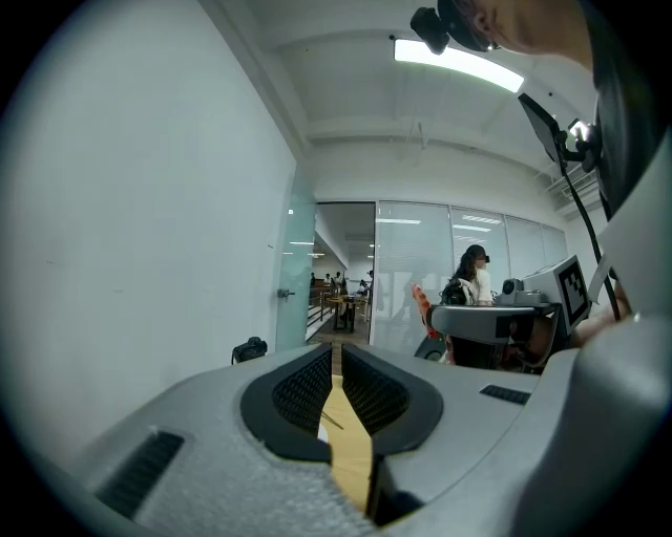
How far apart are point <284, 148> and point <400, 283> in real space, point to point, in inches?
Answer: 82.2 inches
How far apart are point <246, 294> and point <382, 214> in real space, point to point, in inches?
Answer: 76.4 inches
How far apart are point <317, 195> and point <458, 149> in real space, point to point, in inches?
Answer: 104.8 inches
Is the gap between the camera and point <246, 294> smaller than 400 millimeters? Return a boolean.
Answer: False
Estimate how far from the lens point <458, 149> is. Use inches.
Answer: 79.2 inches
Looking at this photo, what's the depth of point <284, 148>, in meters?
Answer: 1.322 meters
